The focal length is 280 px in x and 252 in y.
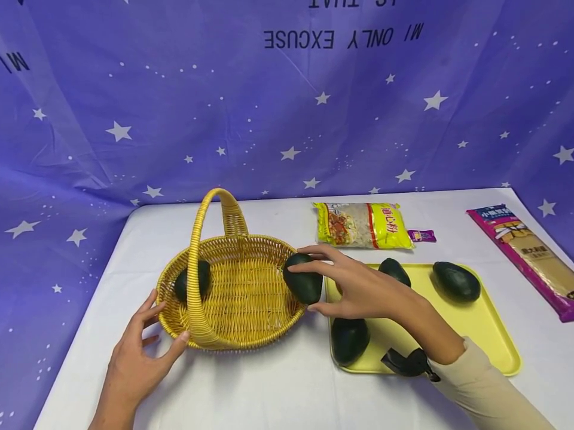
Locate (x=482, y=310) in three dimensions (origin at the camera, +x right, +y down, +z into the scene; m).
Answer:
(0.358, 0.196, 0.520)

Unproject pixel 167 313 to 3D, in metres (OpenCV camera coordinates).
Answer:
(-0.199, 0.182, 0.463)

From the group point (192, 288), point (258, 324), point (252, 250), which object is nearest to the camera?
point (192, 288)

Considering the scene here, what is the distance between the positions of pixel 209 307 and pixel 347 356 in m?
0.264

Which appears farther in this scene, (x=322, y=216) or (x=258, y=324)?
(x=322, y=216)

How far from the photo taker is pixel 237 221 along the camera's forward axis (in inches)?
20.83

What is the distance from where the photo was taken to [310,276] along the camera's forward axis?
1.402ft

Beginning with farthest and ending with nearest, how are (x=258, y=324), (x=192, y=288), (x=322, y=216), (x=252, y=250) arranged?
(x=322, y=216), (x=252, y=250), (x=258, y=324), (x=192, y=288)

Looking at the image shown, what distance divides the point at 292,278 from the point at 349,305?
0.094 metres

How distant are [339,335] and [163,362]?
0.876ft

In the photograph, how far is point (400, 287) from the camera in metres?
0.377

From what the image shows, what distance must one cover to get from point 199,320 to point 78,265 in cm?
42.3

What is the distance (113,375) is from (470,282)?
58.9 centimetres

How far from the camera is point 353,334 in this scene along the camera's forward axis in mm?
449

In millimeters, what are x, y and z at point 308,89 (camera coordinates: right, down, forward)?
(37, -248, 498)

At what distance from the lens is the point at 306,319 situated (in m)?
0.524

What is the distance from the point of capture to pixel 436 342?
1.135 feet

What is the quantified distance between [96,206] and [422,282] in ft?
2.239

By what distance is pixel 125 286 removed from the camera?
22.16 inches

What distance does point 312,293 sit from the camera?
428mm

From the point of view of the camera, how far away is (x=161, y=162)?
24.05 inches

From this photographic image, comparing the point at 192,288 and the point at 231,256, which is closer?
the point at 192,288

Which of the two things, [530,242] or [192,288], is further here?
[530,242]
